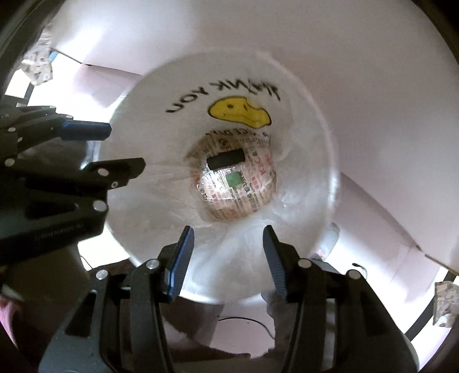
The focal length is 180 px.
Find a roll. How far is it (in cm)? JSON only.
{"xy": [227, 161], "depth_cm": 39.7}
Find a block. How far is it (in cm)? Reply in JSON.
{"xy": [233, 179], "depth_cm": 40.6}
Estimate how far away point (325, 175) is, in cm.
12.7
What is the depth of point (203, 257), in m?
0.219
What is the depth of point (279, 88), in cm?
14.9
